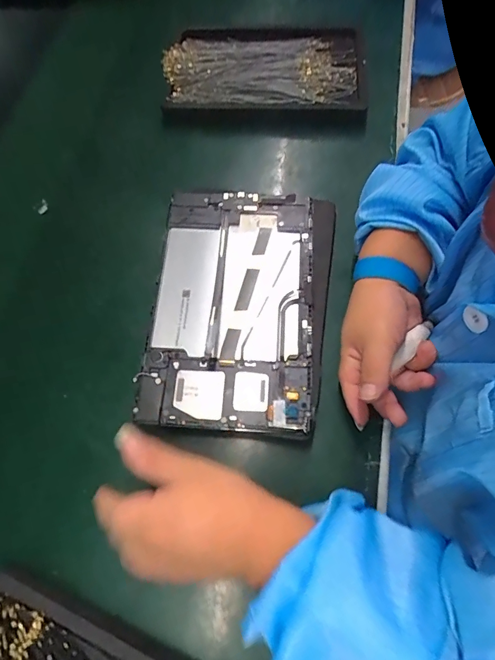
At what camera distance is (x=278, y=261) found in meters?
0.394

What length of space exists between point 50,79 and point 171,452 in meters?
0.698

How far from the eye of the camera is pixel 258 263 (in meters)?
0.388

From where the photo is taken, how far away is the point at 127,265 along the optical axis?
1.723ft

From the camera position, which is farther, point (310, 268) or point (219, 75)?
point (219, 75)

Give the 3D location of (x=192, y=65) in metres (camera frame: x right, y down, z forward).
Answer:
(-0.065, -0.315, 0.479)

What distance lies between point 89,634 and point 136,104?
677 millimetres

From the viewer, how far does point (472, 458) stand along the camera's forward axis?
0.223 metres

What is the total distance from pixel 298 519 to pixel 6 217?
592 millimetres

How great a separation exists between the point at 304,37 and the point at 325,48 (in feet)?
0.099

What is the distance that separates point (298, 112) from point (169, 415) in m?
0.370

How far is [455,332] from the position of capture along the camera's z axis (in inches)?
12.00

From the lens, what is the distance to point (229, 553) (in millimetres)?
241

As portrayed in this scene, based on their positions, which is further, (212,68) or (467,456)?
(212,68)

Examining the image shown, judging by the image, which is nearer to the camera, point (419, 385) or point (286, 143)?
point (419, 385)

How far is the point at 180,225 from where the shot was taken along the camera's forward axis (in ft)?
1.352

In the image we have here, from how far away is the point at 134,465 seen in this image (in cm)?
27.2

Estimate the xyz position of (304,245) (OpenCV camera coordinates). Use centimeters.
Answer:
(5.6, -8.3, 39.4)

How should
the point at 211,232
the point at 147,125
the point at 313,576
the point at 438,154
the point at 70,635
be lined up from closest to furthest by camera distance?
1. the point at 313,576
2. the point at 70,635
3. the point at 438,154
4. the point at 211,232
5. the point at 147,125

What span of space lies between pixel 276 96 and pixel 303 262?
22.3 centimetres

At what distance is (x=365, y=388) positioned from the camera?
0.990ft

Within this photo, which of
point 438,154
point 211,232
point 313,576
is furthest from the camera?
point 211,232

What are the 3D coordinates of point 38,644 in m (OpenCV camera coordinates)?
(-0.152, 0.228, 0.292)
